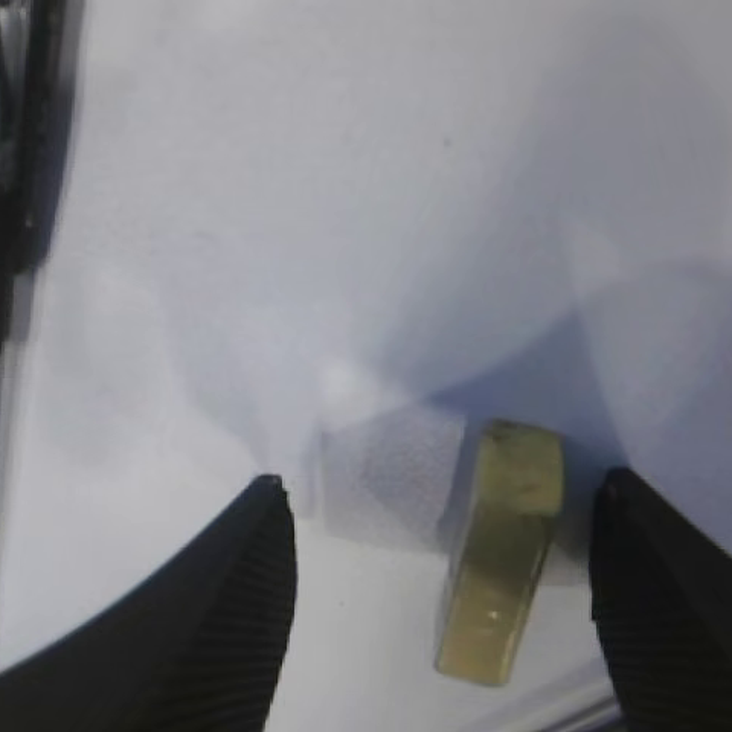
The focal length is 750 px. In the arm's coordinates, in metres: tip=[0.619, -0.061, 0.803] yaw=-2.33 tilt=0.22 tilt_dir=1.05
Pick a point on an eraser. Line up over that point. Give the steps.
Eraser: pixel (500, 551)
Where the gripper would land: (444, 479)
Error right in the image ≈ 0.012 m
Error up in the image ≈ 0.006 m (measured in the arm's xy plane; from this camera angle, the point appears below the landing spot)
Image right, in the arm's axes = (cos(yaw), sin(yaw)) = (cos(-2.33), sin(-2.33)) = (-0.688, -0.725)
Image up, in the arm's axes = (-sin(yaw), cos(yaw)) = (0.725, -0.688)
Move = error right · image right + error up · image up = 0.012 · (-0.688, -0.725) + 0.006 · (0.725, -0.688) = (-0.004, -0.013) m
Target = tip + move = (0.619, -0.061) + (-0.004, -0.013) = (0.615, -0.074) m
Distance to move = √((-0.004)² + (-0.013)²) = 0.014 m
Already lined up (within 0.02 m)? 0.014 < 0.02, so yes
